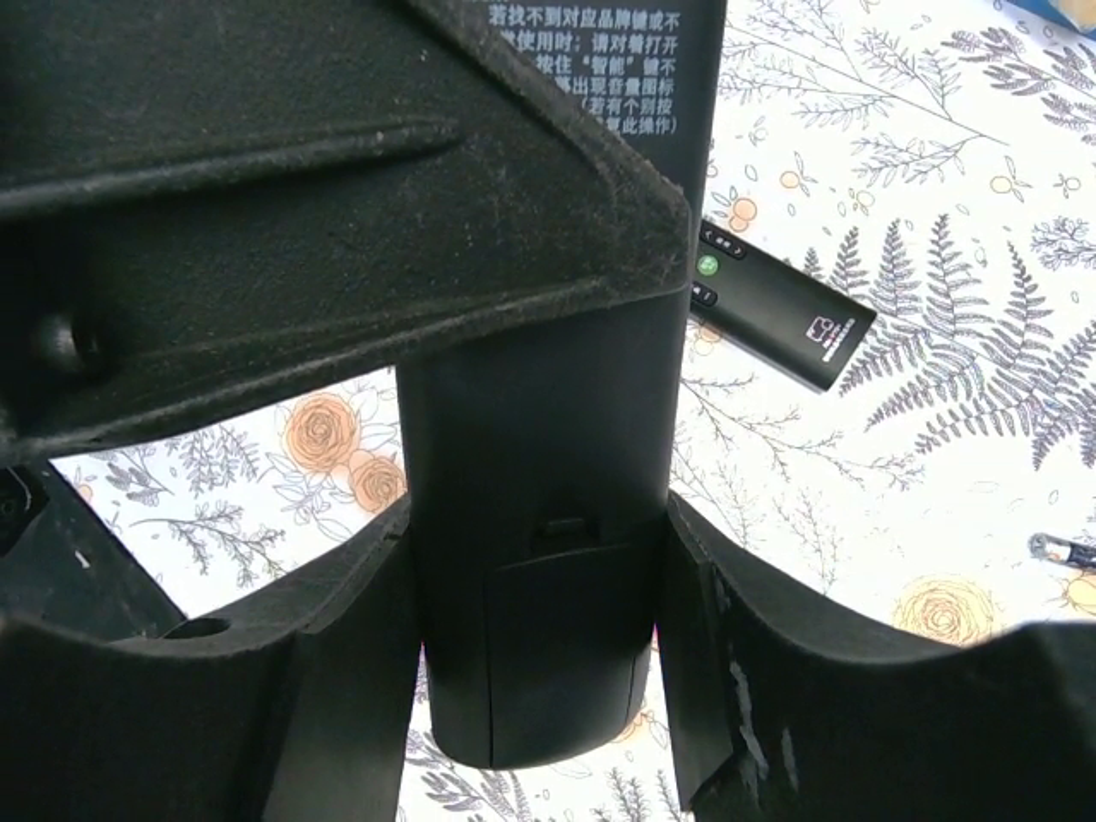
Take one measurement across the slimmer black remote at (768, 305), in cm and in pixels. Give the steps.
Actual size ~ 3.9 cm
Edges: (745, 348), (790, 267)
Apparent size = sqrt((790 - 745)**2 + (348 - 267)**2) = 93 px
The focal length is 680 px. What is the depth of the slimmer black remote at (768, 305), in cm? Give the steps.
Distance = focal length * actual size / apparent size = 680 * 3.9 / 93 = 28.5 cm
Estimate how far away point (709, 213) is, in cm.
31.0
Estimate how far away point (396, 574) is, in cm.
10.4
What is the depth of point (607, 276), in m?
0.086
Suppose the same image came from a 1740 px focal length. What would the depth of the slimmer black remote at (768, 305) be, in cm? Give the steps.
Distance = focal length * actual size / apparent size = 1740 * 3.9 / 93 = 73.0 cm
